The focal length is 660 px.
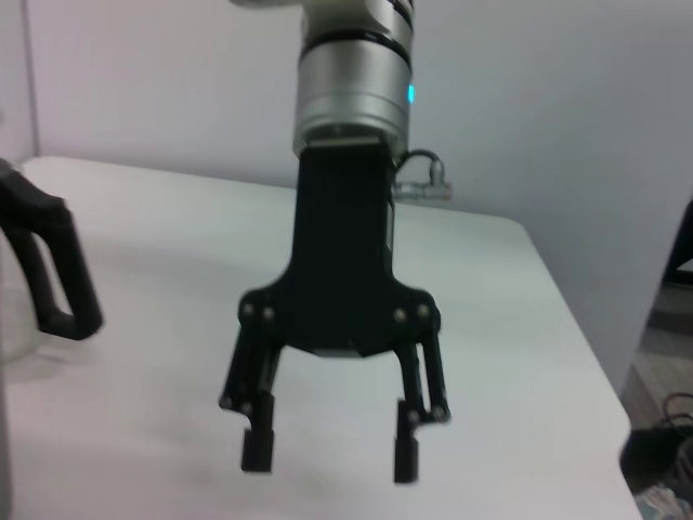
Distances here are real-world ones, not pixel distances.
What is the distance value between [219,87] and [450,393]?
474 millimetres

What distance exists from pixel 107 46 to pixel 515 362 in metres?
0.558

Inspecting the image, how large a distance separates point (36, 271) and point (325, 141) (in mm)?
220

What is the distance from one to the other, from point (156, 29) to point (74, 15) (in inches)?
3.51

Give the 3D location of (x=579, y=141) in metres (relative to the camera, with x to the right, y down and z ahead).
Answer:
(0.284, -0.145, 0.788)

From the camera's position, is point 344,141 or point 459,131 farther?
point 459,131

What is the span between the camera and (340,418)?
0.420 metres

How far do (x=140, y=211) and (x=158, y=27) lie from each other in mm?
215

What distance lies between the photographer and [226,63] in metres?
0.751

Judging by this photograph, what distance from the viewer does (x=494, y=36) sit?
73.5cm

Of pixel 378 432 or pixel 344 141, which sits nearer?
pixel 344 141

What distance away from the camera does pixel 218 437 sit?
1.282 feet

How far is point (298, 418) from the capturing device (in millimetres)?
416

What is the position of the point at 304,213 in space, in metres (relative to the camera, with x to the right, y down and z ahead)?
(-0.016, -0.023, 0.300)

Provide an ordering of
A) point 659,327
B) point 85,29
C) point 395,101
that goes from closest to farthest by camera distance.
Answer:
point 395,101, point 85,29, point 659,327

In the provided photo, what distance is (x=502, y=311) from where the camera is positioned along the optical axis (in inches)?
22.95

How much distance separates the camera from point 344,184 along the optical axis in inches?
11.80

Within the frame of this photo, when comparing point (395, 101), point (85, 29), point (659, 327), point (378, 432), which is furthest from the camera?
point (659, 327)

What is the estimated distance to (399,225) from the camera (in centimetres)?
73.4

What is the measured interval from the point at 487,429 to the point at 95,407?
24.6 centimetres

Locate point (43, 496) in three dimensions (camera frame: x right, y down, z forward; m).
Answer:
(-0.149, 0.118, 0.337)

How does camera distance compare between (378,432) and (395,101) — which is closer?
(395,101)

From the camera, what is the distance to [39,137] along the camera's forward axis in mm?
792
